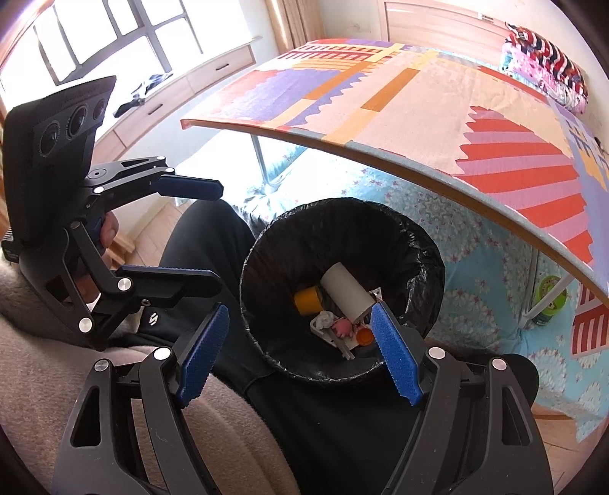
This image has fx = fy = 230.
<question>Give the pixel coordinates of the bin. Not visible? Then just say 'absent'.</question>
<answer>(343, 236)</answer>
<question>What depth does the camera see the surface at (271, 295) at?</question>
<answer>332 mm.</answer>
